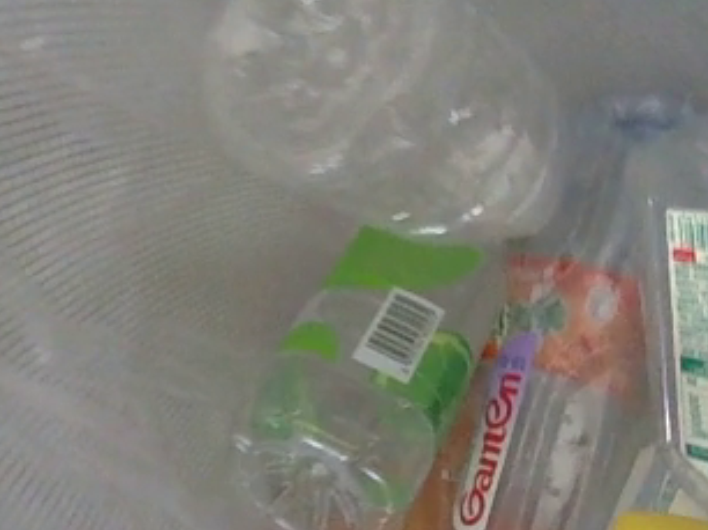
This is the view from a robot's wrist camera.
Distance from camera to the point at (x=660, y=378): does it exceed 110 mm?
yes
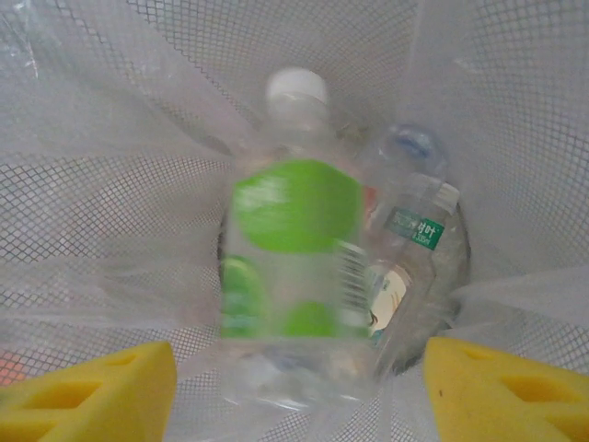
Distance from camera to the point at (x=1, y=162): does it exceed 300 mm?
no
